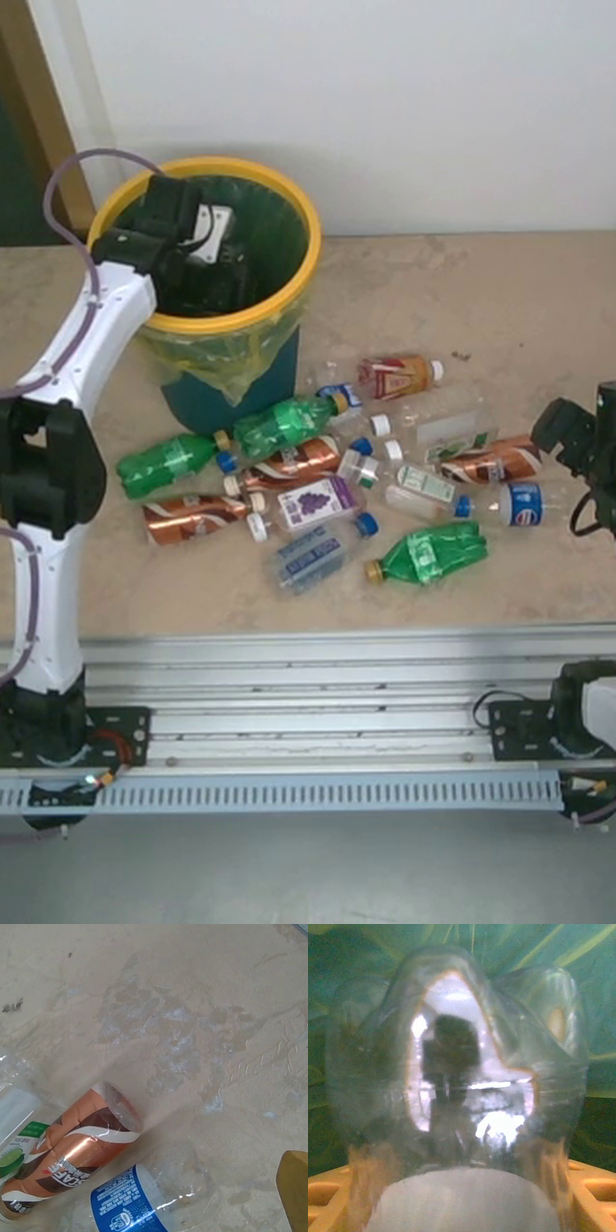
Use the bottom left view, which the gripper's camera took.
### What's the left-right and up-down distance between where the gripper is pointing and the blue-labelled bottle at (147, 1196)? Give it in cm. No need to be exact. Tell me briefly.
The offset is 1 cm to the right and 10 cm down.

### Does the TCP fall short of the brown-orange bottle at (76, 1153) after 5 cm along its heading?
Yes

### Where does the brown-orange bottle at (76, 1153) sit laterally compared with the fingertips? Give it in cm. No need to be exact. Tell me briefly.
Looks like 5 cm to the left.

